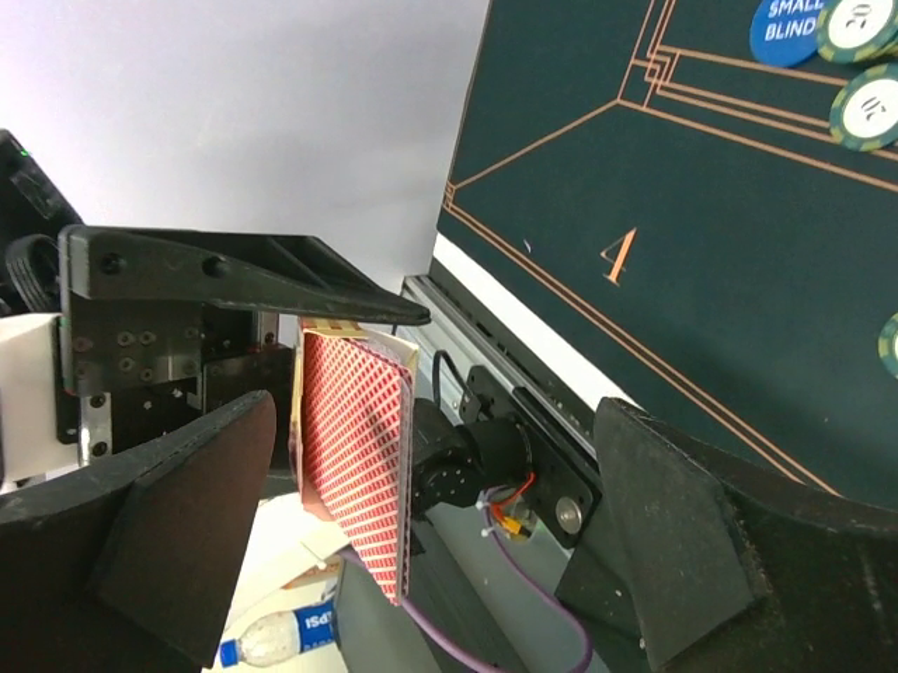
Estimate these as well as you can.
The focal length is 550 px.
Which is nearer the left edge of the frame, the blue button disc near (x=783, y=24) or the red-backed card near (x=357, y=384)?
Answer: the red-backed card
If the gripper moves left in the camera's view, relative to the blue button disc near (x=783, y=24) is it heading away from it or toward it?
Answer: away from it
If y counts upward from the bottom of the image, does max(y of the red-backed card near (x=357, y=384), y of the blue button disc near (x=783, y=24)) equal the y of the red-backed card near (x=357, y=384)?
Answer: no
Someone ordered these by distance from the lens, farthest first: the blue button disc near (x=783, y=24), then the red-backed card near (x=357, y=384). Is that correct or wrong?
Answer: correct
